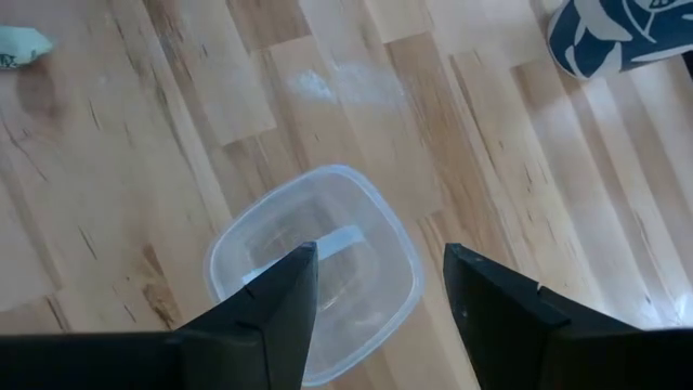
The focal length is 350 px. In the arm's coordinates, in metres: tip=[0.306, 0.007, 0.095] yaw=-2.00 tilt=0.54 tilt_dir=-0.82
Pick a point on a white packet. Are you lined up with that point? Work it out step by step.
White packet: pixel (330, 244)
Spot straight below the gripper: (328, 249)
Error right in the picture ≈ 0.001 m
Error up in the picture ≈ 0.004 m
Picture right, in the arm's axes = (cos(yaw), sin(yaw)) = (cos(-2.00), sin(-2.00)) = (-0.416, -0.909)
Picture up, in the arm's axes = (-sin(yaw), cos(yaw)) = (0.909, -0.416)
Move = error right · picture right + error up · picture up = 0.001 · (-0.416, -0.909) + 0.004 · (0.909, -0.416) = (0.003, -0.003) m
Goal = tip + move = (0.306, 0.007) + (0.003, -0.003) = (0.309, 0.004) m
Length of the move = √(0.003² + (-0.003)²) = 0.004 m
Lined up (within 0.02 m)? 0.004 < 0.02, so yes
